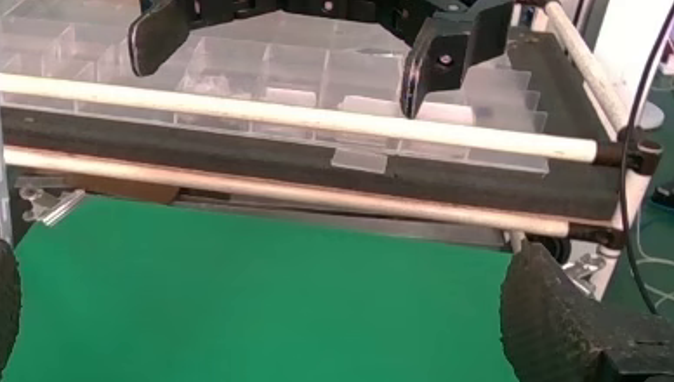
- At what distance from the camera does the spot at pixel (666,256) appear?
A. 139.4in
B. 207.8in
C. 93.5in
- C
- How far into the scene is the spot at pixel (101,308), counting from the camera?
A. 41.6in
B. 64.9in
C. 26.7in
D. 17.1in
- C
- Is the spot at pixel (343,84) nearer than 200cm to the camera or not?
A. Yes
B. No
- A
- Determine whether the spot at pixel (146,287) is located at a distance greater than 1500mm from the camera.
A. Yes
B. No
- B
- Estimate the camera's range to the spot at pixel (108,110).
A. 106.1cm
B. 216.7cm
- A
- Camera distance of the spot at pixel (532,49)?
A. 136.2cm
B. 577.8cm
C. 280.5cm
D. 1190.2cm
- A
